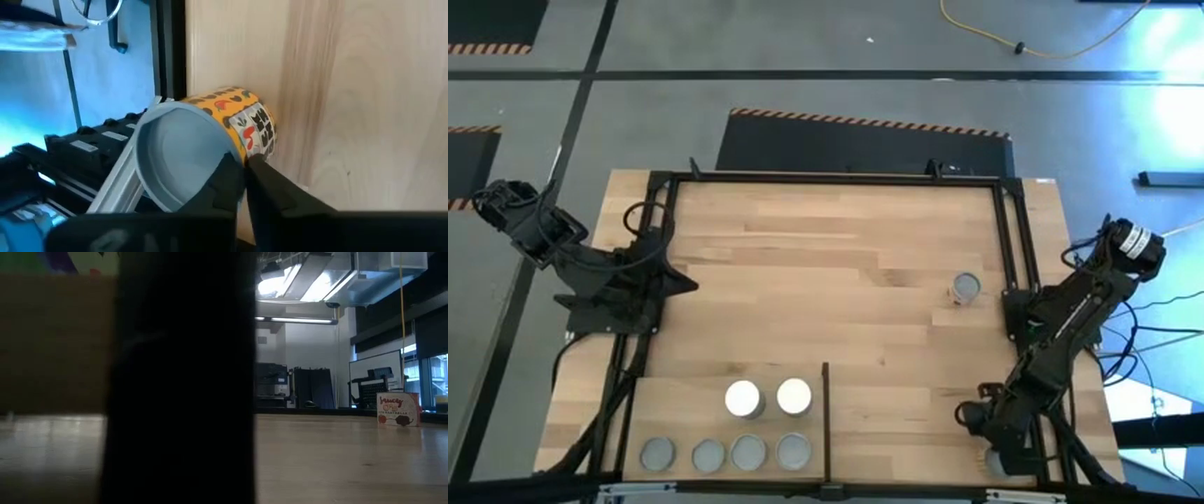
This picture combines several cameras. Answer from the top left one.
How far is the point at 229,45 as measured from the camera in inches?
5.09

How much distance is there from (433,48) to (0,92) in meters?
2.40

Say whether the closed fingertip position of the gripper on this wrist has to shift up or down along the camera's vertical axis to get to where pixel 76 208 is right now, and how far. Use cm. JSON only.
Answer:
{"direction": "down", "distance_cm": 7.2}

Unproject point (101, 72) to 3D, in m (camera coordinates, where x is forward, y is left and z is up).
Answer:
(1.121, 0.610, 0.261)

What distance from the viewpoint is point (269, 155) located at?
0.400 ft

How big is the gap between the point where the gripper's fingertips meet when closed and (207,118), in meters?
0.03

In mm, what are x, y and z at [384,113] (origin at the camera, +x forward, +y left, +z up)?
(104, -75, 5)

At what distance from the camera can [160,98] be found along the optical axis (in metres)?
0.17

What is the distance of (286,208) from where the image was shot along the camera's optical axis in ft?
0.20

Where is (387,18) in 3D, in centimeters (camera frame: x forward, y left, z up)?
(9.3, -6.8, 4.4)

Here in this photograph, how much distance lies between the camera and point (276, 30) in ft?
0.38

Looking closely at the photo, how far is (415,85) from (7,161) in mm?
419

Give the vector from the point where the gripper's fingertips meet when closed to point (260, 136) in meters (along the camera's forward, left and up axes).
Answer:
(0.001, -0.007, 0.013)

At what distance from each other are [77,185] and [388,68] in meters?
0.29

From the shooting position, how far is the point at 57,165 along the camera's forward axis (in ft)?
0.87

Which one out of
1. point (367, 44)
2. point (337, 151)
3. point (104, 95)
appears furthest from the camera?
point (104, 95)

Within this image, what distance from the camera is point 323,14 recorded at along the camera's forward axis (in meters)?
0.10

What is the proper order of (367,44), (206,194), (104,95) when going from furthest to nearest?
(104,95), (367,44), (206,194)

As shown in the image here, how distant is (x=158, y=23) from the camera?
5.73 inches

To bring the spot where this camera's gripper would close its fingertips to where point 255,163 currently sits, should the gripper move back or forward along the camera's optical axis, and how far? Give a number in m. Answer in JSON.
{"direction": "back", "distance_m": 0.020}

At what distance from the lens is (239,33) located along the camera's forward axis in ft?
0.41

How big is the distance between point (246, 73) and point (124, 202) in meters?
0.13

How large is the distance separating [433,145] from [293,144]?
0.06 meters

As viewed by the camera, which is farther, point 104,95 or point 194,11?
point 104,95

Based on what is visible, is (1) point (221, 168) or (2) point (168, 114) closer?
(1) point (221, 168)

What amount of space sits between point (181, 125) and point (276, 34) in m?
0.07
